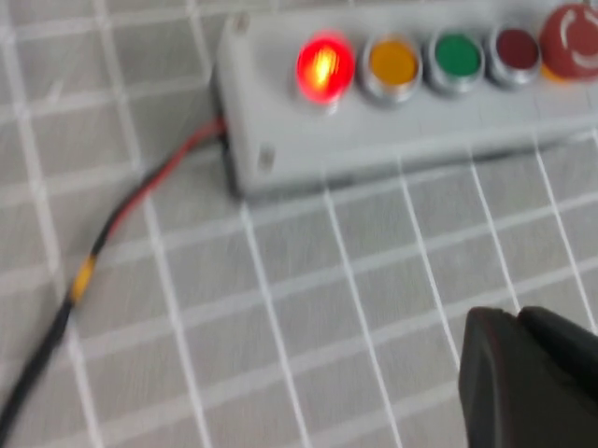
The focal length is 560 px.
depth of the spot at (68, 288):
27.3 centimetres
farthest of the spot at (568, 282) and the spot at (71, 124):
the spot at (568, 282)
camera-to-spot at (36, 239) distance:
27.5 centimetres
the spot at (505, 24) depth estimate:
27.4 centimetres
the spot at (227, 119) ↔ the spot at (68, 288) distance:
11.1 centimetres
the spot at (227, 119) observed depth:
26.9 centimetres
